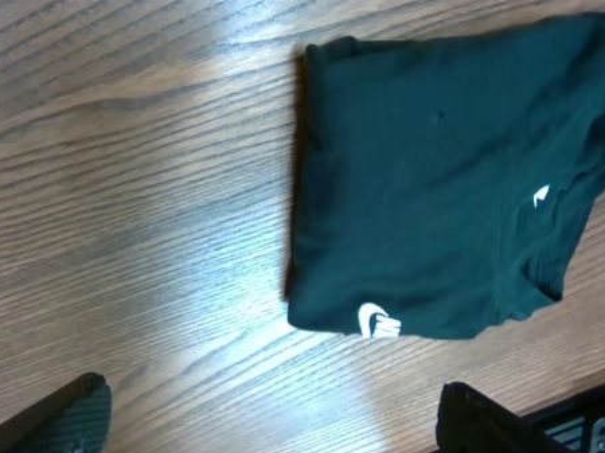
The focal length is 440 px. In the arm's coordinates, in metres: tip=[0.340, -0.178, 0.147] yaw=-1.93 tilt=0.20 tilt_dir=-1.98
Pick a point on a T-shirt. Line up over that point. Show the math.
T-shirt: at (471, 129)
Going straight down, the gripper lands at: (218, 176)
Offset right in the picture ≈ 0.133 m
Offset up in the picture ≈ 0.025 m
Picture right, in the arm's axes = (cos(yaw), sin(yaw)) = (cos(-1.93), sin(-1.93)) = (-0.352, -0.936)
Picture up, in the arm's axes = (-sin(yaw), cos(yaw)) = (0.936, -0.352)
Move = offset right × picture right + offset up × picture up = 0.133 × (-0.352, -0.936) + 0.025 × (0.936, -0.352) = (-0.023, -0.133) m
Target = tip + move = (0.340, -0.178) + (-0.023, -0.133) = (0.317, -0.311) m
Length of the move = √((-0.023)² + (-0.133)²) = 0.135 m
Lined up before the move (within 0.02 m)? 0.135 ≥ 0.02, so no
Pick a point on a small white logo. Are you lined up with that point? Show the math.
Small white logo: at (375, 320)
Going straight down, the gripper lands at: (218, 176)
Offset right in the picture ≈ 0.094 m
Offset up in the picture ≈ -0.095 m
Picture right, in the arm's axes = (cos(yaw), sin(yaw)) = (cos(-1.93), sin(-1.93)) = (-0.352, -0.936)
Picture up, in the arm's axes = (-sin(yaw), cos(yaw)) = (0.936, -0.352)
Move = offset right × picture right + offset up × picture up = 0.094 × (-0.352, -0.936) + (-0.095) × (0.936, -0.352) = (-0.122, -0.055) m
Target = tip + move = (0.340, -0.178) + (-0.122, -0.055) = (0.218, -0.233) m
Length of the move = √((-0.122)² + (-0.055)²) = 0.134 m
Lined up (within 0.02 m)? 0.134 ≥ 0.02, so no
